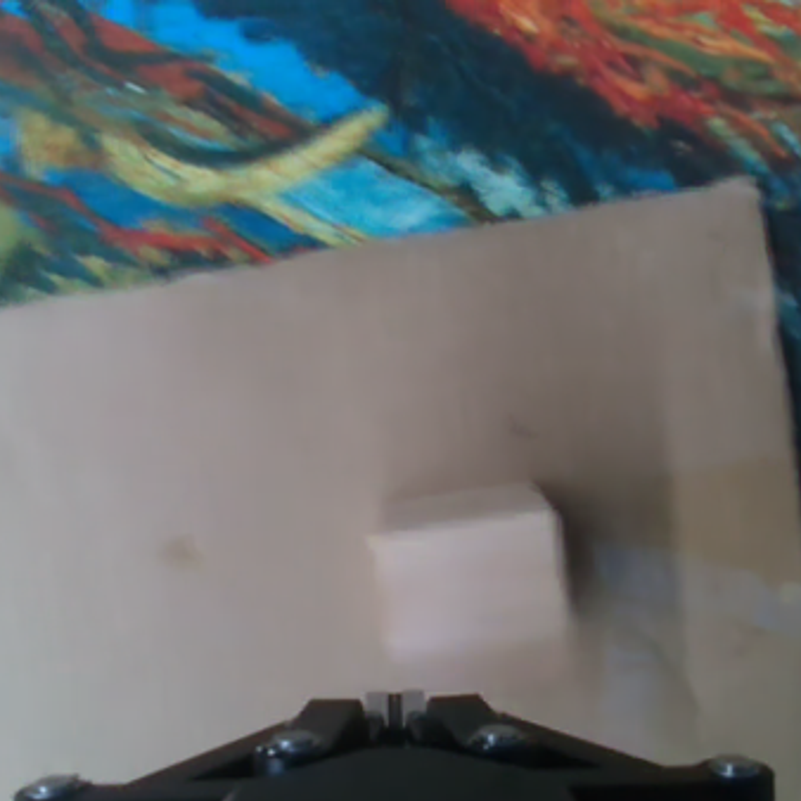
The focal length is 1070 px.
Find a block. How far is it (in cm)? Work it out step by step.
Location: (468, 553)
Edge pixels: (380, 601), (564, 577)
Size in the image = √((564 − 380)² + (601 − 577)²) = 186 px
Physical size ≈ 6.2 cm
Distance = focal length × physical size ÷ size in the image = 1070 × 6.2 ÷ 186 = 35.7 cm
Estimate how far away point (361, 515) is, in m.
0.409
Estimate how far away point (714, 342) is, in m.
0.409
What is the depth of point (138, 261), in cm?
40.4
